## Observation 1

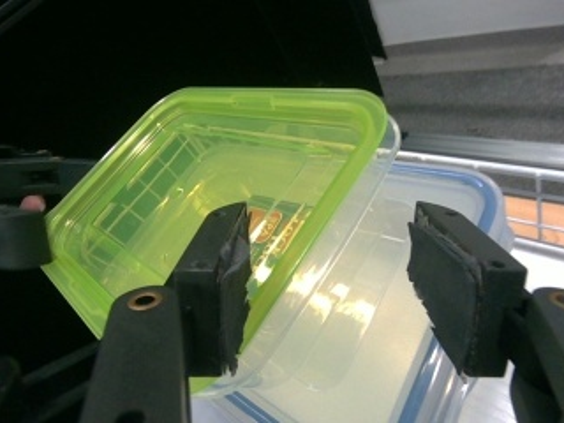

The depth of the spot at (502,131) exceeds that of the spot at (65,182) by 112 cm.
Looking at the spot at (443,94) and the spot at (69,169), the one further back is the spot at (443,94).
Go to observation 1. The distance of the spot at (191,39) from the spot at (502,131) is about 114 cm.
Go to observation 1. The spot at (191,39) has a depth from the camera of 125 cm.
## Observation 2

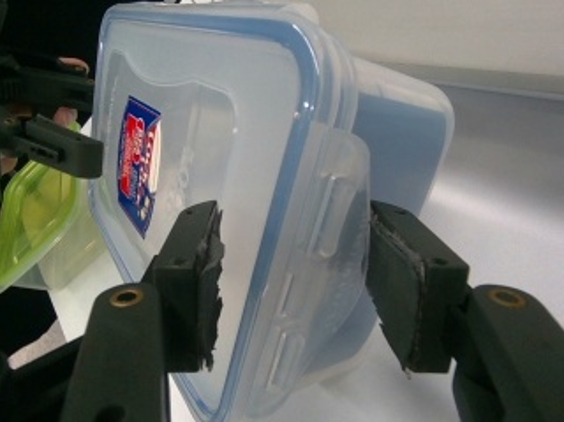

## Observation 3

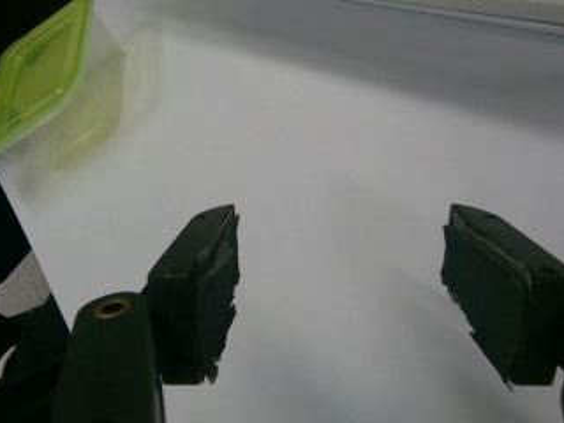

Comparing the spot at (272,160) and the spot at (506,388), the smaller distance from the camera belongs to the spot at (506,388).
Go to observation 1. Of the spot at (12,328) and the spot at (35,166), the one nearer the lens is the spot at (35,166).
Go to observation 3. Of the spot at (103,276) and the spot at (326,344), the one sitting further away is the spot at (103,276).
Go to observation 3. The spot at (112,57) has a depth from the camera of 38 cm.
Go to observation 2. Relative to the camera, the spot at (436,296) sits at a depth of 7 cm.
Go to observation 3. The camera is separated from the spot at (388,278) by 15 cm.
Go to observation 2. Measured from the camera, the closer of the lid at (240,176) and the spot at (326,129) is the spot at (326,129).
